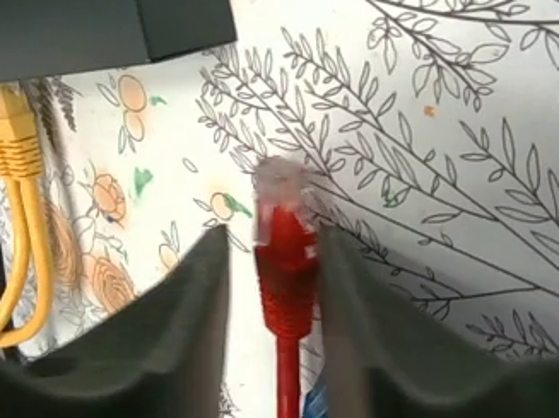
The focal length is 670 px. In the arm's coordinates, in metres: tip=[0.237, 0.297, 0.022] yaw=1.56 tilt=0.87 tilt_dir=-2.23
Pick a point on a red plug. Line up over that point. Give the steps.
Red plug: at (286, 251)
Spot straight below the gripper: (274, 243)
Offset right in the picture: about 0.008 m
Offset up in the picture: about 0.003 m
Picture right, in the arm's axes = (cos(yaw), sin(yaw)) = (cos(1.56), sin(1.56)) = (0.011, 1.000)
Picture up, in the arm's axes = (-sin(yaw), cos(yaw)) = (-1.000, 0.011)
Move = offset right * picture right + offset up * picture up = 0.008 * (0.011, 1.000) + 0.003 * (-1.000, 0.011) = (-0.003, 0.008) m
Goal = tip + move = (0.237, 0.297) + (-0.003, 0.008) = (0.234, 0.305) m
Distance to move = sqrt((-0.003)^2 + 0.008^2) = 0.009 m
Already lined up (within 0.02 m)? 0.009 < 0.02, so yes
